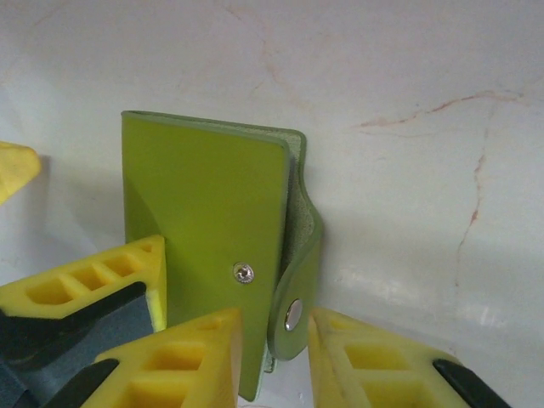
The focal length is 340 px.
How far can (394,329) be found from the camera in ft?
0.39

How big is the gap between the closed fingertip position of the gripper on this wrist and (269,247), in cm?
2.9

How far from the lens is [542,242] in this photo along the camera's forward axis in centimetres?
9.5

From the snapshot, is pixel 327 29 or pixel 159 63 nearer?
pixel 327 29

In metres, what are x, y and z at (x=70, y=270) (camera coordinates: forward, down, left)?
(0.101, 0.020, 0.061)

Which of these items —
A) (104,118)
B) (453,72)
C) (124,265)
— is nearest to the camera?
(453,72)

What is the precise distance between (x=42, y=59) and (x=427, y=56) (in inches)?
6.98

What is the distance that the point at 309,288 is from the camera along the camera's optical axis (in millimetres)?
117

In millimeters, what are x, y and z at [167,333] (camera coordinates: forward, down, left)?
(75, 29, 23)

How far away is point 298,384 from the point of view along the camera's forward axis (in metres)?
0.14

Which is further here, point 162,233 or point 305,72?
point 162,233

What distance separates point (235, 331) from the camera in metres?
0.08

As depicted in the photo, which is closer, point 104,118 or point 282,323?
point 282,323

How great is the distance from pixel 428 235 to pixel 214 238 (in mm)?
74

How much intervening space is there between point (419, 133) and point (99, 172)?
147 millimetres

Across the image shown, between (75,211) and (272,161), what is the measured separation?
0.433 feet

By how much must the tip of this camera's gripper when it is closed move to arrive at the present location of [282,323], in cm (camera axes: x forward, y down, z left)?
(1.1, 0.4, -0.2)

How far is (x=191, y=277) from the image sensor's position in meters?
0.14

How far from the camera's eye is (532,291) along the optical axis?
9.9 cm

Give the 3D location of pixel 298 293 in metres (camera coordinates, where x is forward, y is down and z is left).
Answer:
(0.109, 0.029, -0.009)

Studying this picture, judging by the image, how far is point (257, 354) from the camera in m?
0.13

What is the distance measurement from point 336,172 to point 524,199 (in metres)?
0.06

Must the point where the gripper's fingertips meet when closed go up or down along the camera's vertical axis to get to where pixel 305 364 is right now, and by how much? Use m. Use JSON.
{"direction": "down", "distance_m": 0.034}

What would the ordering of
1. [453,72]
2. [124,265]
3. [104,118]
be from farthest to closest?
[104,118] > [124,265] > [453,72]

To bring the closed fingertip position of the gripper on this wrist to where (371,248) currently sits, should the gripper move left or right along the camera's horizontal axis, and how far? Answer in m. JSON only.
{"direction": "right", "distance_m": 0.034}

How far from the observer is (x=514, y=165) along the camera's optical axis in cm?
9.3

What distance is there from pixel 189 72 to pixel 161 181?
4.4cm
